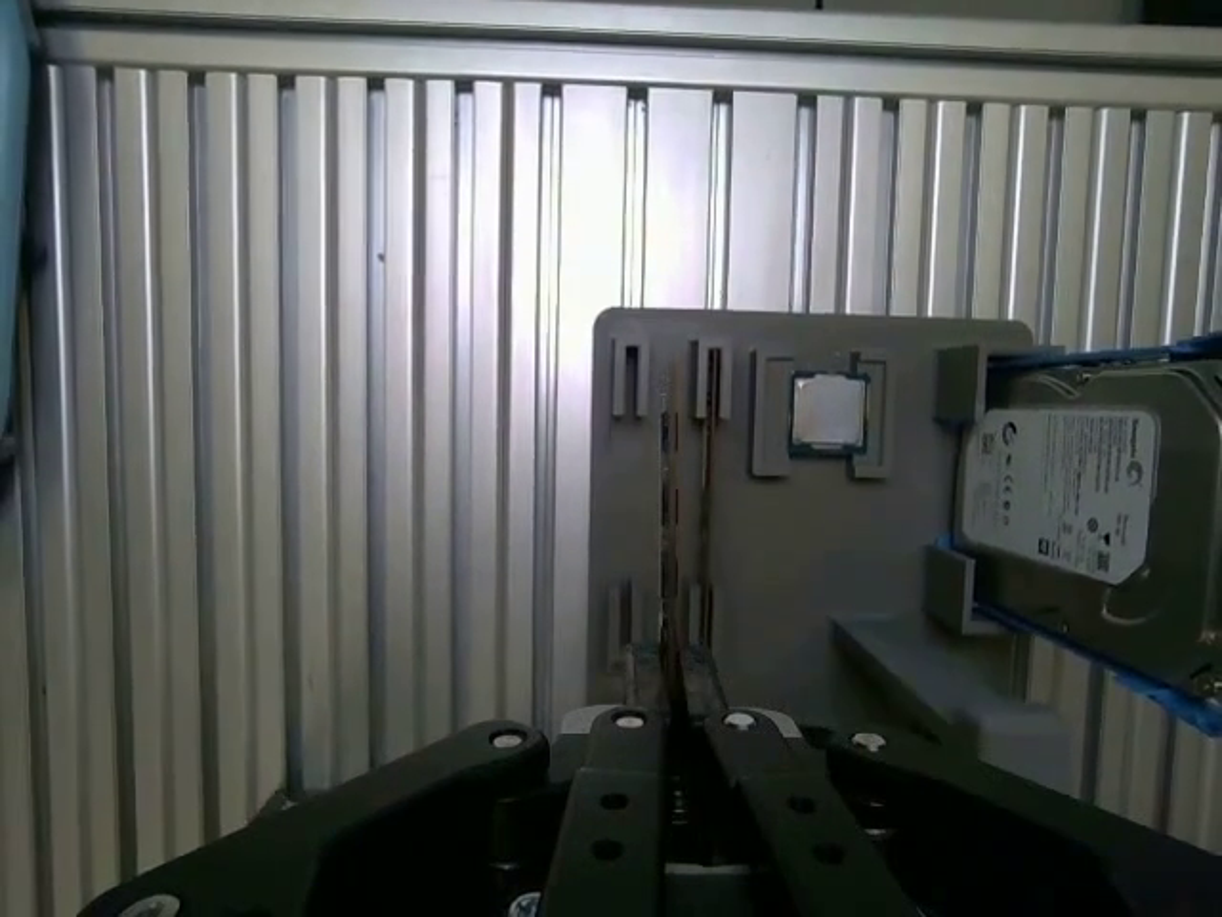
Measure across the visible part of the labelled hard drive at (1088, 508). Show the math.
Actual size ≈ 9.8 cm
Edges: (1088, 369), (1088, 650)
Size in pixels = 650 - 369 = 281 px
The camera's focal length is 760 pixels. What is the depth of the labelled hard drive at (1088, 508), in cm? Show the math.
Depth = focal length * actual size / size in pixels = 760 * 9.8 / 281 = 26.5 cm
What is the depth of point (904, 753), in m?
0.107
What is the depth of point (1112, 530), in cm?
24.9
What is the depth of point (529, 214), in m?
0.344
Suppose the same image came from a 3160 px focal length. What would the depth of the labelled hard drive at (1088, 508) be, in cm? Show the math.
Depth = focal length * actual size / size in pixels = 3160 * 9.8 / 281 = 110.2 cm
